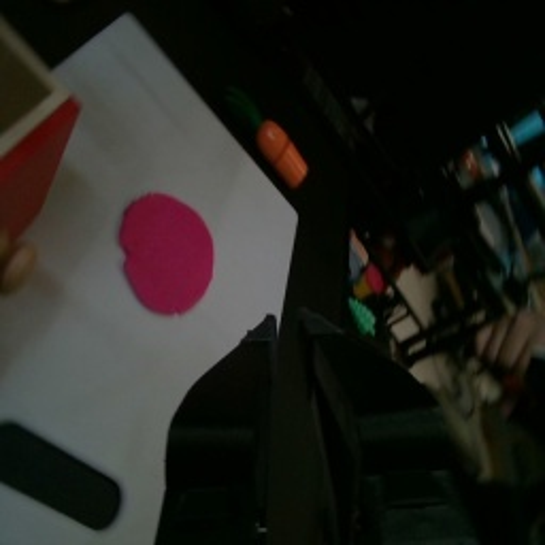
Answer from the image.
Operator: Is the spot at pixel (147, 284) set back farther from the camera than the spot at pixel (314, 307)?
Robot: no
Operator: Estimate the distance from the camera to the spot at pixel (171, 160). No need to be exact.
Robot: Roughly 33 centimetres from the viewpoint.
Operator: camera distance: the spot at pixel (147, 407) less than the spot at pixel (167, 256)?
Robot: yes
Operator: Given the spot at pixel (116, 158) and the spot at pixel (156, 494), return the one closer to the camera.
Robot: The spot at pixel (156, 494) sits closer.
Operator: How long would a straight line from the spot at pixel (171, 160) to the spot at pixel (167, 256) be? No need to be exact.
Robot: roughly 9 centimetres
